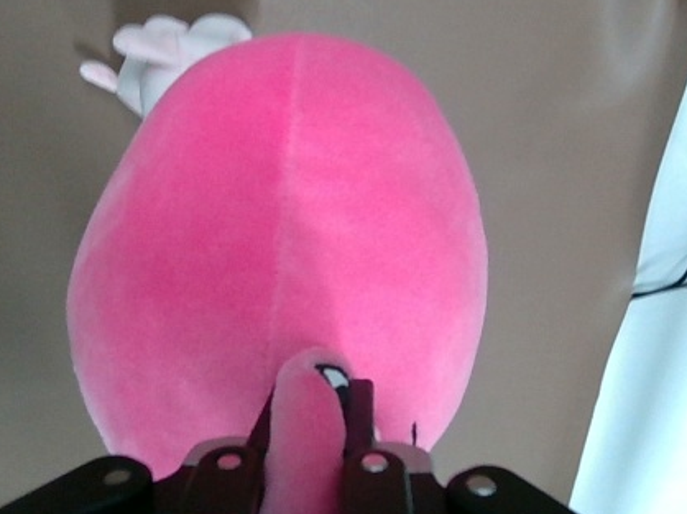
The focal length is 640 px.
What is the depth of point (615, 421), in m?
1.030
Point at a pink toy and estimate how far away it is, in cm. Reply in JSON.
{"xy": [285, 220], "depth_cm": 17.1}
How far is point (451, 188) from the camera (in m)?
0.202
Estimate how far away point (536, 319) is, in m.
0.850
